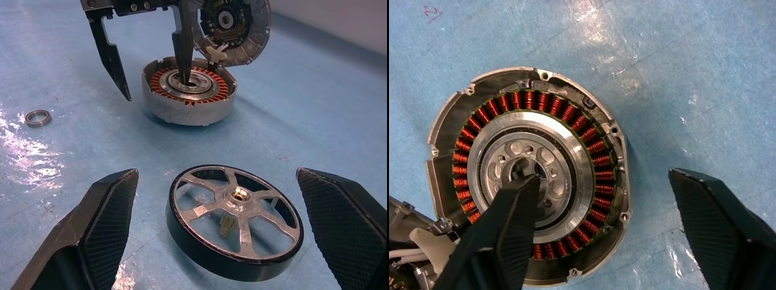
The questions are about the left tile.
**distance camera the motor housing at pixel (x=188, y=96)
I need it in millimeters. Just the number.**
227

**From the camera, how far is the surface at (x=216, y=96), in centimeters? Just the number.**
23.7

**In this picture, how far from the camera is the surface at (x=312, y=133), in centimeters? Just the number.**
27.5

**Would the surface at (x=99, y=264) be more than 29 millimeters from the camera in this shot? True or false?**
True

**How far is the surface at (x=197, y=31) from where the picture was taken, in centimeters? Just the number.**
25.5

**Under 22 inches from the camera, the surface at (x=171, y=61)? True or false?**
True

